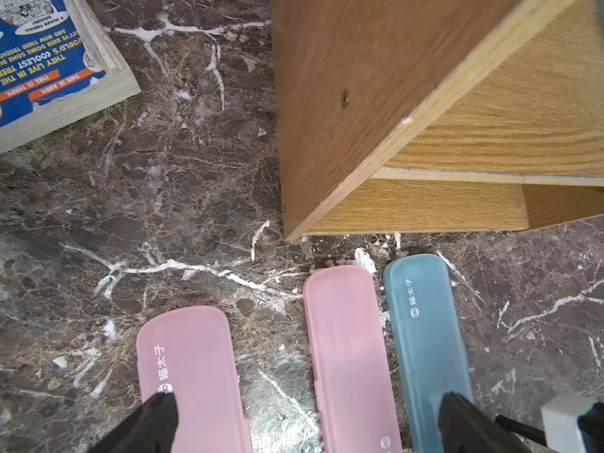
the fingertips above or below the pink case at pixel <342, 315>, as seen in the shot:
below
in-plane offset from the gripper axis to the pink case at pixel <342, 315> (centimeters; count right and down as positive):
[4, 9]
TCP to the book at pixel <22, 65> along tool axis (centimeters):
20
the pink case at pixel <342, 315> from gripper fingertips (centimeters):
19
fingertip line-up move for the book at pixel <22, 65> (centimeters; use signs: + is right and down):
[-23, -11]
